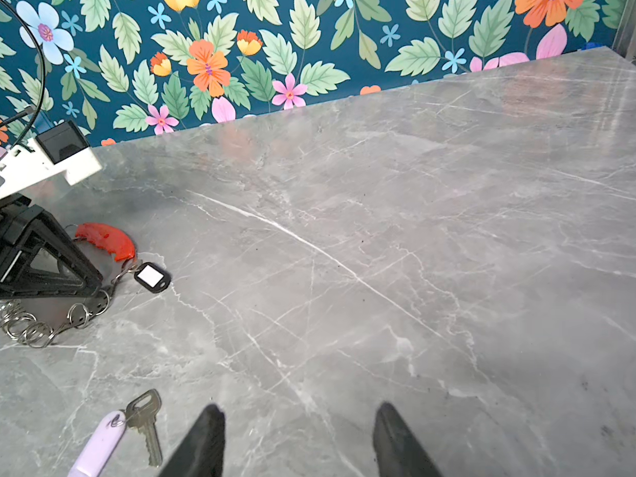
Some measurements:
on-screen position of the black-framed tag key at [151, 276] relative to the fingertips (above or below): above
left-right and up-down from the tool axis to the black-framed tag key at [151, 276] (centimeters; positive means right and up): [-14, -11]
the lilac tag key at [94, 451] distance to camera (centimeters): 23
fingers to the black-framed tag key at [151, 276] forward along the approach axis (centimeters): 22
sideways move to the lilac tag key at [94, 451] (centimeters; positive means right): -14
